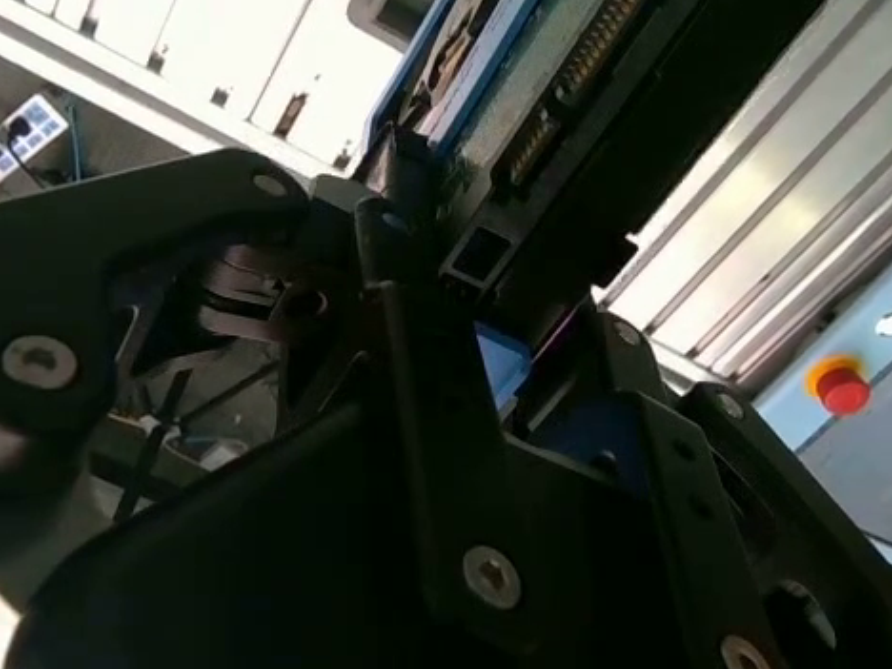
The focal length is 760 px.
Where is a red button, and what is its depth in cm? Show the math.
Position in the image: (845, 391)
Edge pixels: (825, 374), (860, 409)
Size in pixels = sqrt((860 - 825)^2 + (409 - 374)^2) = 49 px
True size: about 3.0 cm
Distance from the camera = focal length * true size / size in pixels = 760 * 3.0 / 49 = 46.5 cm
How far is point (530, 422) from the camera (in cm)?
12.6
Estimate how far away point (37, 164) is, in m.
1.363
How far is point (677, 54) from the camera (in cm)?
9.7
